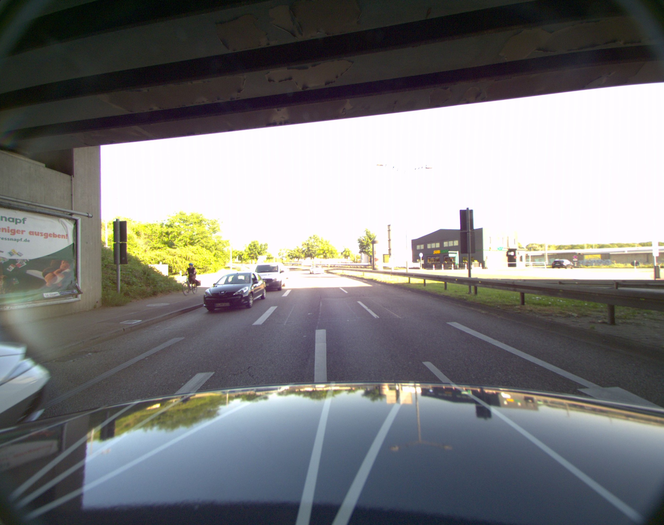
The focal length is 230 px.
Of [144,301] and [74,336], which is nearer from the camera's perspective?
[74,336]

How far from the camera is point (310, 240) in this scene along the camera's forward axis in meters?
59.9

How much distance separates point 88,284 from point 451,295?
44.5 feet

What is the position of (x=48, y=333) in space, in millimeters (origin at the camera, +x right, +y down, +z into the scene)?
(-7089, 1697, 5805)

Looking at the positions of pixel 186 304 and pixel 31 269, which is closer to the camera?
pixel 31 269

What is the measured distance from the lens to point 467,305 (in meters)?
7.73

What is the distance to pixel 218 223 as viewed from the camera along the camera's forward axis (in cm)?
5634

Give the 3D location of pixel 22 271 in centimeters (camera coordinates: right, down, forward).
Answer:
(-831, 17, 624)

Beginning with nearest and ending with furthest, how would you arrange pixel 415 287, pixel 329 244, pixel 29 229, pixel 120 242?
pixel 29 229 < pixel 120 242 < pixel 415 287 < pixel 329 244

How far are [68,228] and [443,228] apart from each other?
52.5m

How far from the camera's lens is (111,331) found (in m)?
6.04

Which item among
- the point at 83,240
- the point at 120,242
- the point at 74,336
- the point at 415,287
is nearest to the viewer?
the point at 74,336

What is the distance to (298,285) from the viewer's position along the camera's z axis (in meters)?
19.9

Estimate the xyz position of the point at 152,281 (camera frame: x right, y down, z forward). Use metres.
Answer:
(-9.92, 0.88, 12.76)

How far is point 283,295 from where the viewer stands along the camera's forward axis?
13.3 metres

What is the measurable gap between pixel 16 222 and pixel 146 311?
404cm

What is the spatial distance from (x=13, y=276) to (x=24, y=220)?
1.52 metres

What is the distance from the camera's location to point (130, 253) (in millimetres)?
41742

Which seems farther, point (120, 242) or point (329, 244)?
point (329, 244)

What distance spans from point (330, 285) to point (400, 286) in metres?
6.14

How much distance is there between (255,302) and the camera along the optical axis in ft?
32.6

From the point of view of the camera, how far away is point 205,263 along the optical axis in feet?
149

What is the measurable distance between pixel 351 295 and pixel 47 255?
1099 centimetres
